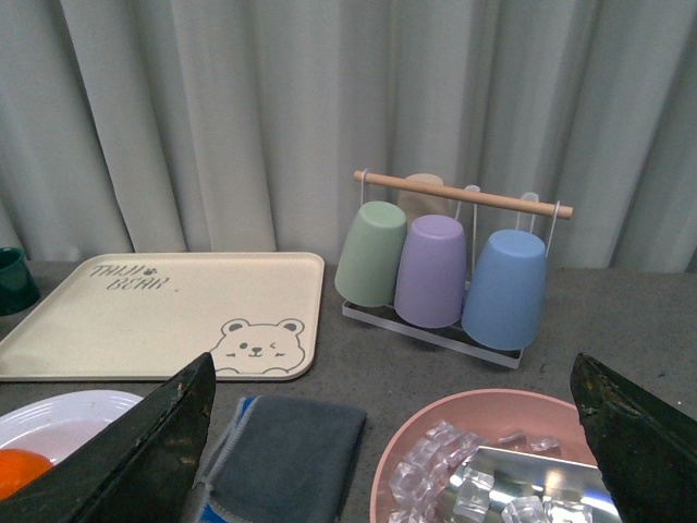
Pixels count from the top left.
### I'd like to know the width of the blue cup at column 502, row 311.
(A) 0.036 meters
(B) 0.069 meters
B

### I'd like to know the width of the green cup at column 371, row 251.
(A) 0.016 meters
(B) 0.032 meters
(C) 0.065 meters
C

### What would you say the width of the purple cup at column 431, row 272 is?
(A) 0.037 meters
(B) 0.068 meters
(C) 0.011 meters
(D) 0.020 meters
B

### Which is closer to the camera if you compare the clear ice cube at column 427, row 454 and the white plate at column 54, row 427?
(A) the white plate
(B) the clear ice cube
B

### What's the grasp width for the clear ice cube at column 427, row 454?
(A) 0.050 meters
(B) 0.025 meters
B

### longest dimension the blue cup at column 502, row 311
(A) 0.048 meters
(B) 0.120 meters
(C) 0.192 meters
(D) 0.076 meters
B

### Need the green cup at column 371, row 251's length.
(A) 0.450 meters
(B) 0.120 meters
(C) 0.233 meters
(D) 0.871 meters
B

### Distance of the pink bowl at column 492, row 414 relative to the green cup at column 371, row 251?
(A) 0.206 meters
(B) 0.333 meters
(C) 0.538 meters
A

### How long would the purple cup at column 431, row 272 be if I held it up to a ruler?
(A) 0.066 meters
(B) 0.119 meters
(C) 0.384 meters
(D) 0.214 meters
B

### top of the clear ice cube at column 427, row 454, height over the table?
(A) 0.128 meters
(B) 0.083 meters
B

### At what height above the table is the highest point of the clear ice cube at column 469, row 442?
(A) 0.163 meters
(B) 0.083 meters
B

